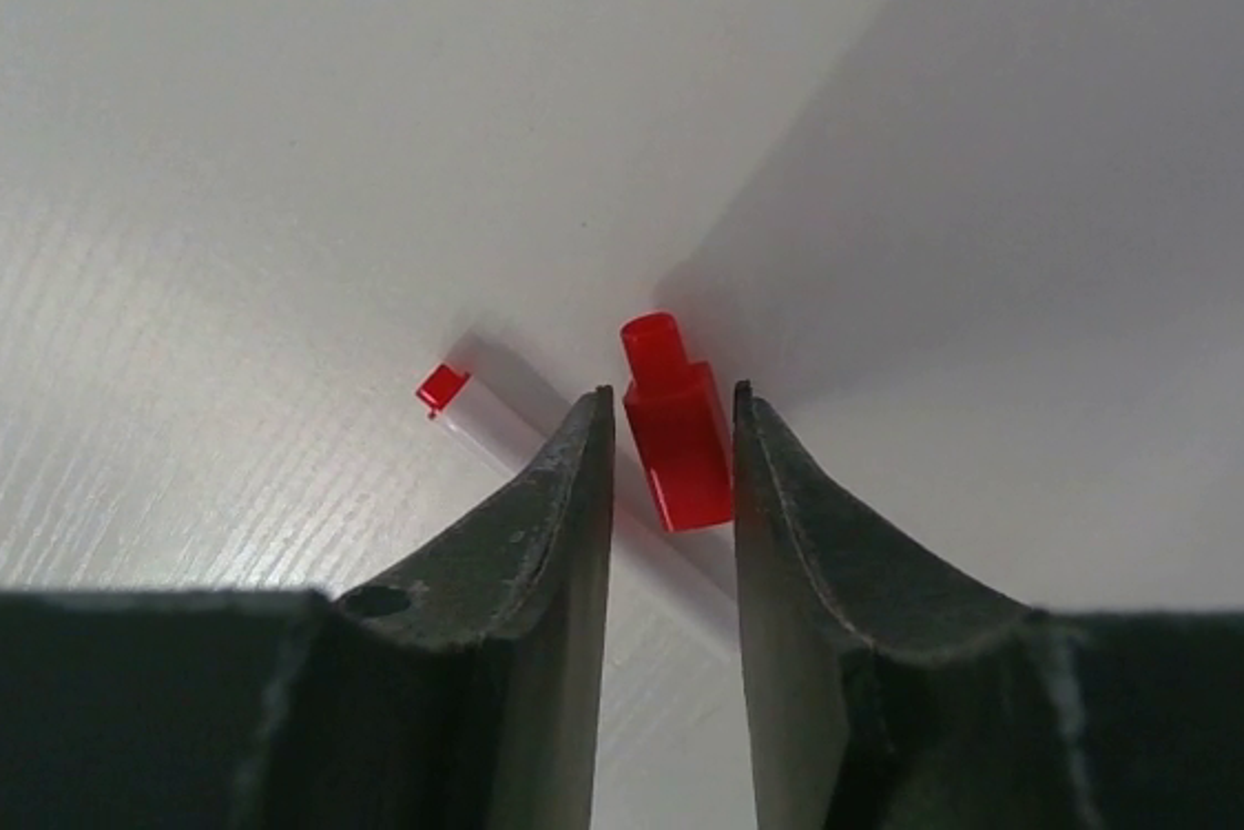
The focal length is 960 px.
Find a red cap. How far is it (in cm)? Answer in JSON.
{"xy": [674, 408], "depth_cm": 14.8}
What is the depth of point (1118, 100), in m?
0.13
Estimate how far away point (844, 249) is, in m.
0.14
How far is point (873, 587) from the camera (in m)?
0.08
